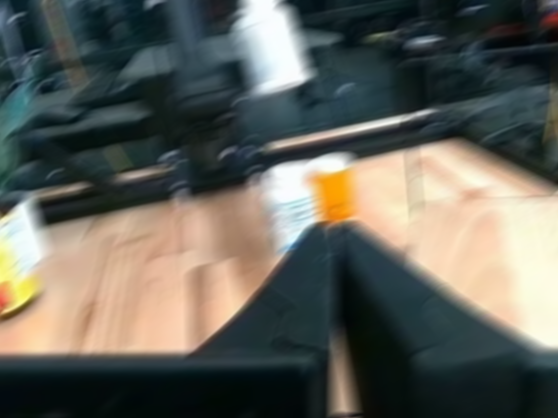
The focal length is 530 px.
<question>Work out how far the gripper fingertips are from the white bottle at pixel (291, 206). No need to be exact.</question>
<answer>41 cm</answer>
